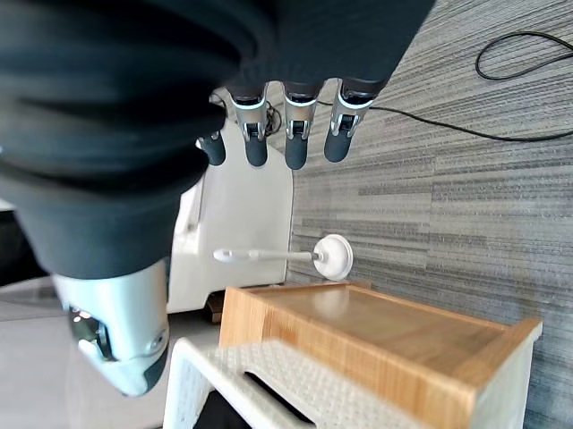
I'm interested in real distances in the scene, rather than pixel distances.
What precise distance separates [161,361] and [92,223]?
0.175 ft

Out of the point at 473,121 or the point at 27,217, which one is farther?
the point at 473,121

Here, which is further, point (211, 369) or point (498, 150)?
point (498, 150)

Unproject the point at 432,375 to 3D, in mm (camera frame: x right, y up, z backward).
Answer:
(134, -125, -239)

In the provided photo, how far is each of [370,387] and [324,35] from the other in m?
0.29

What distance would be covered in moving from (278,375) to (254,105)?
0.25 meters

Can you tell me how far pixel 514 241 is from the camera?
517 mm

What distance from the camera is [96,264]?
6.5cm

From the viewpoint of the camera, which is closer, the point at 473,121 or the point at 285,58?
the point at 285,58

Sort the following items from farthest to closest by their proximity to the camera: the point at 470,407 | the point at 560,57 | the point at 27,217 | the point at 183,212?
the point at 183,212 > the point at 560,57 > the point at 470,407 > the point at 27,217

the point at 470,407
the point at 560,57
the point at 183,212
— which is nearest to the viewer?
the point at 470,407

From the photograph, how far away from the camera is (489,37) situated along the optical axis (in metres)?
0.57

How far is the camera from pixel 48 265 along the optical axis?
2.51 inches

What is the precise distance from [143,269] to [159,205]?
0.065 feet

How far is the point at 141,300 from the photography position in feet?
0.25

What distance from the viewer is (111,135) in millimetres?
49

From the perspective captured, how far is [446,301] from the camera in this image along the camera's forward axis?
1.964ft

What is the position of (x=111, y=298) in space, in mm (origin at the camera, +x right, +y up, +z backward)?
(-40, -18, -71)

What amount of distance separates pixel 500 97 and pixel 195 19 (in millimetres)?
710

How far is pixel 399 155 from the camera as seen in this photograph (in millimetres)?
694

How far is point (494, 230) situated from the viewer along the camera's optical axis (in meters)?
0.54

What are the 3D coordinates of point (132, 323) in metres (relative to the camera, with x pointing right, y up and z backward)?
(-0.038, -0.026, -0.076)

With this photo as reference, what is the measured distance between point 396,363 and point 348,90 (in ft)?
0.80
